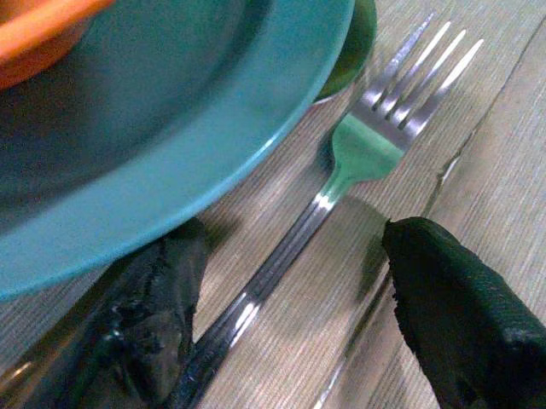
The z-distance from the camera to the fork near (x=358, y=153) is 11.6 cm.
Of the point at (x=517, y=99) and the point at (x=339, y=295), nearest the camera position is the point at (x=339, y=295).
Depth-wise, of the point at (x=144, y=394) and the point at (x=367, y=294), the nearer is the point at (x=144, y=394).
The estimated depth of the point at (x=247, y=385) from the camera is 9.2 cm.
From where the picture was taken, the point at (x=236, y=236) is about 10.6 cm away.
